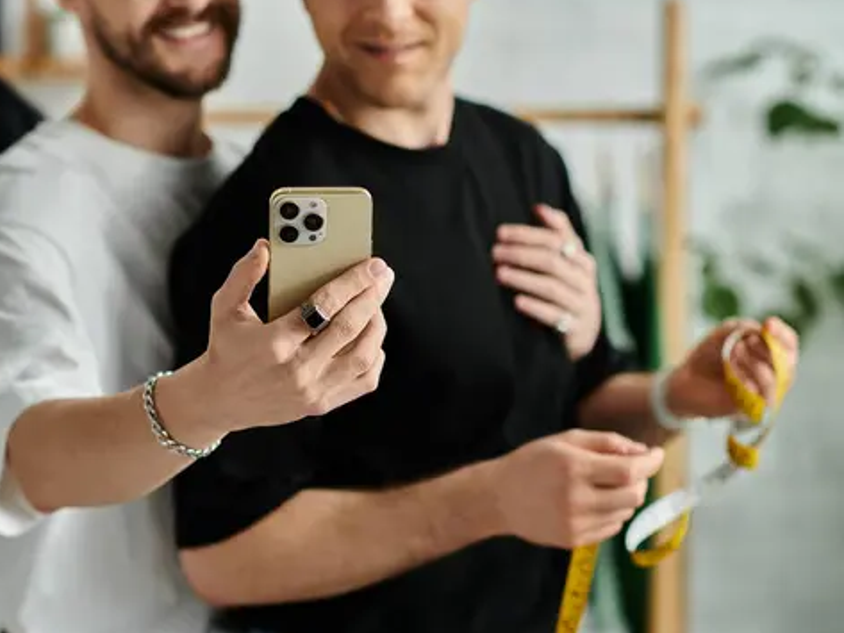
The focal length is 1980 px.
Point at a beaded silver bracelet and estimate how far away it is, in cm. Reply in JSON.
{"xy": [163, 430], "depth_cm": 161.2}
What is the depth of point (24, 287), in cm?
185.4
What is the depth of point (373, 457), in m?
1.834
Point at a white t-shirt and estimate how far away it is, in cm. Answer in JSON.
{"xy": [75, 339], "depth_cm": 185.8}
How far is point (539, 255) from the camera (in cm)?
192.3
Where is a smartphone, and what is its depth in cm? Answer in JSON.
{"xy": [314, 241], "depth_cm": 150.0}
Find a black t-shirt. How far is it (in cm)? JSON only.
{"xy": [418, 398], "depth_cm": 181.4}
